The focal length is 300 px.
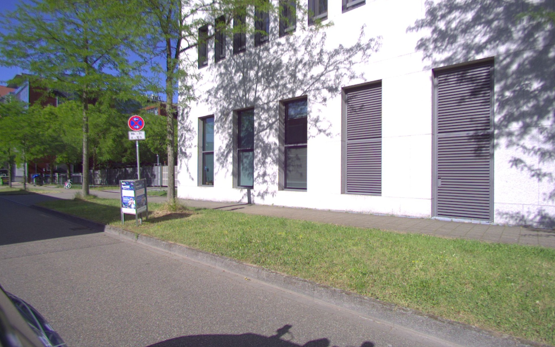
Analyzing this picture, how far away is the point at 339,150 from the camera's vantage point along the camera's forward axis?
10.9 m

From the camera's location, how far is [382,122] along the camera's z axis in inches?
387

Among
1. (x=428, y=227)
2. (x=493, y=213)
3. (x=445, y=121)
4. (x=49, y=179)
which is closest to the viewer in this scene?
(x=428, y=227)

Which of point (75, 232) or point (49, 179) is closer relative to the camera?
point (75, 232)

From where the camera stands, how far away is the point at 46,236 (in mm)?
7760

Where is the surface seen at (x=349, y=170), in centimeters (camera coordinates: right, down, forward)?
(263, -12, 1094)

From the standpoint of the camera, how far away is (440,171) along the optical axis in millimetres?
9025

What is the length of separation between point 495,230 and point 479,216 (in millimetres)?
1534

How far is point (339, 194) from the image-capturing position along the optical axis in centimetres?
1089

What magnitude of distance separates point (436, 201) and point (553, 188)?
8.67 feet

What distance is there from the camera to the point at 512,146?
7687 millimetres

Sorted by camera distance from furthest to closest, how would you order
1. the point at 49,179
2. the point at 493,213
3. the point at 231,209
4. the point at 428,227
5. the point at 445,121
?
the point at 49,179 > the point at 231,209 > the point at 445,121 > the point at 493,213 > the point at 428,227

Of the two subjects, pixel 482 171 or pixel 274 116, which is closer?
pixel 482 171

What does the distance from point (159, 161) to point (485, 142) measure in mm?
33390

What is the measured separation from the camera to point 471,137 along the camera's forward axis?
8.50 meters

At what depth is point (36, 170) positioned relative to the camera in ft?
155

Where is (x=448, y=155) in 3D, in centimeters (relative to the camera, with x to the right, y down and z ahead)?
(503, -53, 892)

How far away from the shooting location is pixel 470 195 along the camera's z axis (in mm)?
8467

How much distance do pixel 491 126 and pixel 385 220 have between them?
12.3 feet

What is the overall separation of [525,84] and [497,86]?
0.57m

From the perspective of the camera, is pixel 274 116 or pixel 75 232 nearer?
pixel 75 232

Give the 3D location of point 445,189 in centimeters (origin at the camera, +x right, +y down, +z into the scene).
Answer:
(498, 47, 896)

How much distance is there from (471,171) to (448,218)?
145cm
